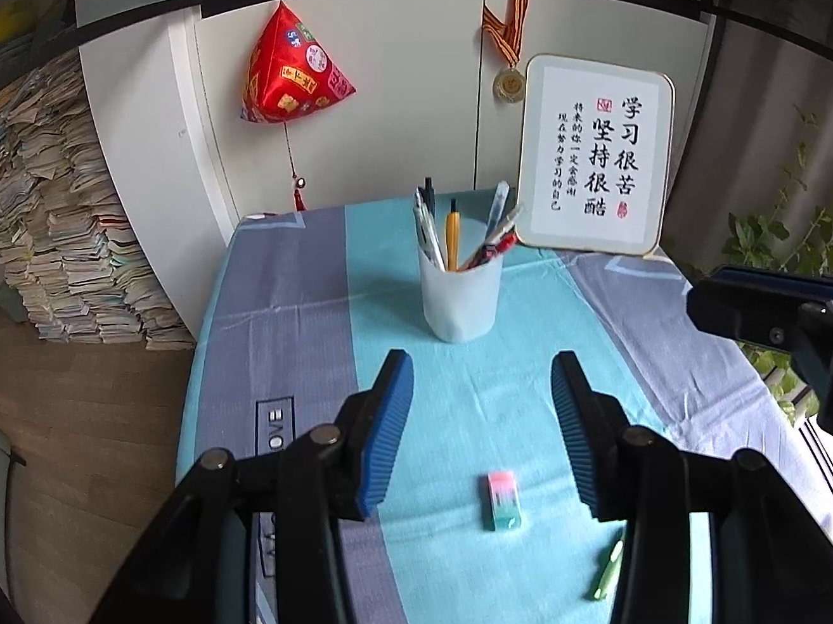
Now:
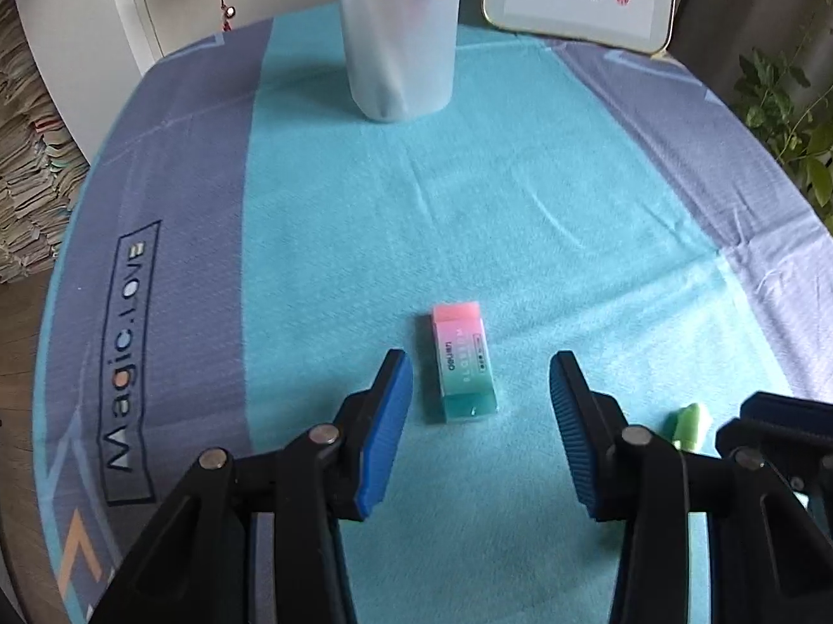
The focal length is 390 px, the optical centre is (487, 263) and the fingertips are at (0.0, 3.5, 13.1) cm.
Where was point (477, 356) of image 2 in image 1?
[512, 500]
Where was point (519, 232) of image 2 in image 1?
[537, 427]
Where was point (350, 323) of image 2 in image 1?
[440, 479]
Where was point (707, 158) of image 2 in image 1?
[672, 353]
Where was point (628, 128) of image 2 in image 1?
[615, 340]
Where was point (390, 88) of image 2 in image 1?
[455, 325]
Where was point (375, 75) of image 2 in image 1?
[446, 317]
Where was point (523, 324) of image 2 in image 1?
[537, 481]
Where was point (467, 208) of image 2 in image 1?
[506, 411]
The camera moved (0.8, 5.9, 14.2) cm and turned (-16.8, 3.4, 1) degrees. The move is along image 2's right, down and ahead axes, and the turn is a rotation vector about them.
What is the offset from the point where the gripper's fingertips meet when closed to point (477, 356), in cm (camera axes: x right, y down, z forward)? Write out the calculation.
Match in image 1: (512, 500)
Lens distortion: too large to triangulate
Depth by eye ≈ 14.6 cm
Right of the camera = (x − centre x) × depth ÷ focal length = (477 − 487) × 14.6 ÷ 390 = -0.4 cm
Down from the camera = (y − centre y) × depth ÷ focal length = (356 − 263) × 14.6 ÷ 390 = 3.5 cm
Offset = (right, down, depth) − fingertips = (-0.4, 3.5, 14.6) − (0.0, 3.5, 13.1) = (-0.4, 0.0, 1.5) cm
Would the fingertips close on that exact spot? maybe
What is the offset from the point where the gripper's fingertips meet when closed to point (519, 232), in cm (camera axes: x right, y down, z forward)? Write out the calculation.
Match in image 1: (537, 427)
Lens distortion: too large to triangulate
Depth by eye ≈ 19.5 cm
Right of the camera = (x − centre x) × depth ÷ focal length = (519 − 487) × 19.5 ÷ 390 = 1.6 cm
Down from the camera = (y − centre y) × depth ÷ focal length = (232 − 263) × 19.5 ÷ 390 = -1.6 cm
Offset = (right, down, depth) − fingertips = (1.6, -1.6, 19.5) − (0.0, 3.5, 13.1) = (1.6, -5.1, 6.4) cm
Would the fingertips close on that exact spot? no
